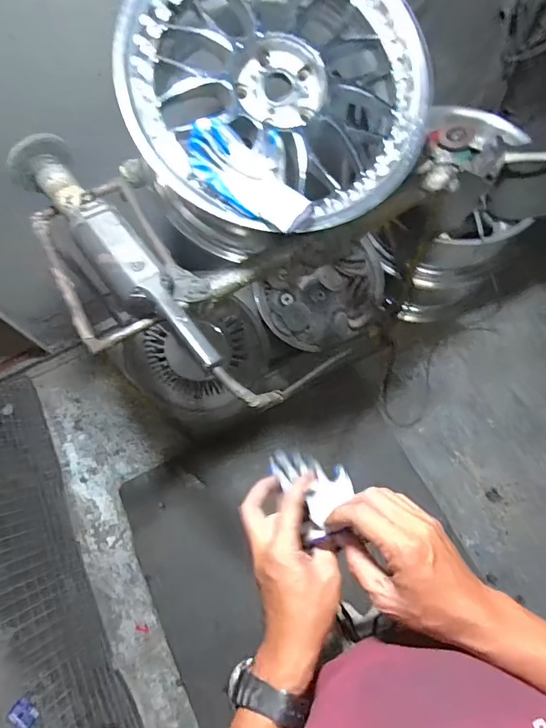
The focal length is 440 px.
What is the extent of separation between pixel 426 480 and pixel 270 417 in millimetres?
475

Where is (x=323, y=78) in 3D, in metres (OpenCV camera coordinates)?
(0.078, -0.437, 0.668)

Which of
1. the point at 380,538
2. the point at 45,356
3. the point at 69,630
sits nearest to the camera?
the point at 380,538

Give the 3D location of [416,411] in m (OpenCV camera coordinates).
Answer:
(0.427, 0.140, 1.298)

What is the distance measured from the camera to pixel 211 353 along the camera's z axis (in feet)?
2.079

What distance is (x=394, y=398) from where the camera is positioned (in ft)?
4.301

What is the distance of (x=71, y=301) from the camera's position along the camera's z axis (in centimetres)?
71.7

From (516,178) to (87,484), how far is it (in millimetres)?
1445

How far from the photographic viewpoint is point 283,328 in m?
1.147

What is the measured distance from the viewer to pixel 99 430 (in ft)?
4.349

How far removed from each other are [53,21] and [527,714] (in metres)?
1.392

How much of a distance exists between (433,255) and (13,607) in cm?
151.1

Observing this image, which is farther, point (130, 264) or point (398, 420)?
point (398, 420)

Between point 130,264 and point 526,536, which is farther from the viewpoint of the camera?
point 526,536

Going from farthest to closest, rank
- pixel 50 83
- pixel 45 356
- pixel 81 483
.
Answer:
pixel 45 356 → pixel 81 483 → pixel 50 83

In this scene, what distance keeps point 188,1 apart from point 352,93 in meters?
0.274

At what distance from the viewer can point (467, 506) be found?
1188 mm

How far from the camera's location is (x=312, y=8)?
73.1 cm

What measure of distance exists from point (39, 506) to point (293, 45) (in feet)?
4.239

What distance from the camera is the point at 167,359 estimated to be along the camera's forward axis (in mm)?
1113

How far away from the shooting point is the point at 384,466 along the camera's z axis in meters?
1.243

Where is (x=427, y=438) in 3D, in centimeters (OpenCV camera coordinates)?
(45.1, 21.9, 127.1)

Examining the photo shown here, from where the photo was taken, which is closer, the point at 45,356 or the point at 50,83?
the point at 50,83
